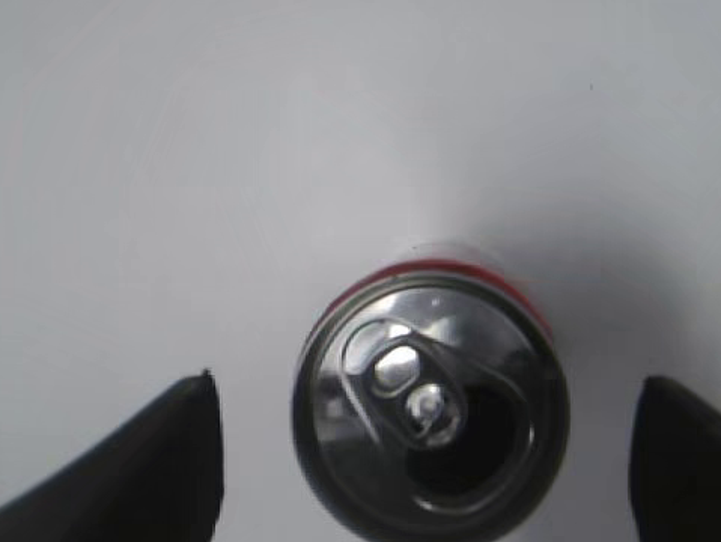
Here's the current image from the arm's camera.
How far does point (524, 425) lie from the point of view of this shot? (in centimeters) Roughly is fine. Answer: Depth: 14 cm.
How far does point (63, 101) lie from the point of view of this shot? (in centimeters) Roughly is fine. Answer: Depth: 31 cm.
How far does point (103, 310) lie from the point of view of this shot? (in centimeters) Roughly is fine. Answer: Depth: 31 cm.
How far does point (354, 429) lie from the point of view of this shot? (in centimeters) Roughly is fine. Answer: Depth: 14 cm.
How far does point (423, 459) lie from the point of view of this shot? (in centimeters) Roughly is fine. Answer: Depth: 14 cm.
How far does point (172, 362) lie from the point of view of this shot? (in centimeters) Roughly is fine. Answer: Depth: 30 cm.
